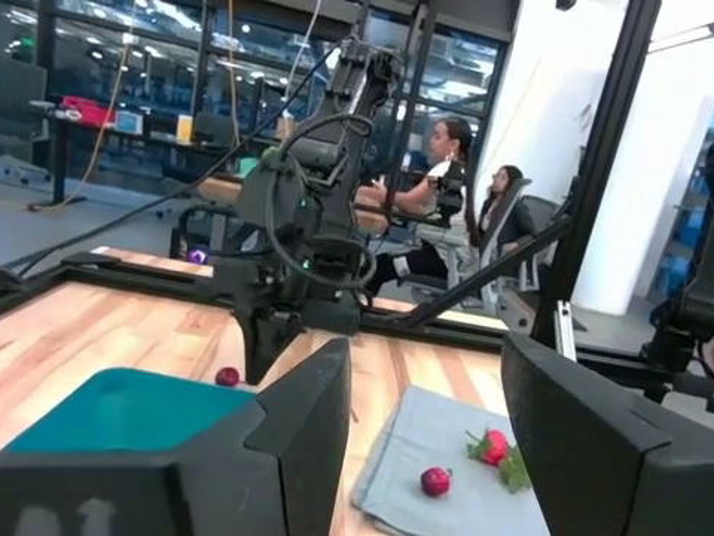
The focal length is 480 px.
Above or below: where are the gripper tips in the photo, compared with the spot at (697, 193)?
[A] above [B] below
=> B
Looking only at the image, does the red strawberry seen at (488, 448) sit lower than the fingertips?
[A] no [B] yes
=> B
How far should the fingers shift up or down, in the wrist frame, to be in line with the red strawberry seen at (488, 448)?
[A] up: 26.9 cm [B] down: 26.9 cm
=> B
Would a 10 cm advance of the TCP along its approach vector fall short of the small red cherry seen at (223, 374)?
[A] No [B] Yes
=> B
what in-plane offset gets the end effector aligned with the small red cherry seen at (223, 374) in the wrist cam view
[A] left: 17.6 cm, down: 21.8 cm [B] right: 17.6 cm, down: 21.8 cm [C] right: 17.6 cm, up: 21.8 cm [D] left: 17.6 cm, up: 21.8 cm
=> A
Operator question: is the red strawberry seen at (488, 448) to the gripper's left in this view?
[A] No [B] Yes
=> A
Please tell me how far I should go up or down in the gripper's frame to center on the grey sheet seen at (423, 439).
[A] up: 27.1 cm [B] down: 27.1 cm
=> B
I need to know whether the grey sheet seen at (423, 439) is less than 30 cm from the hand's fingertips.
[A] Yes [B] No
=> B
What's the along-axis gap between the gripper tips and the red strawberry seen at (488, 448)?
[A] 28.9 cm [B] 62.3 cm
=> A
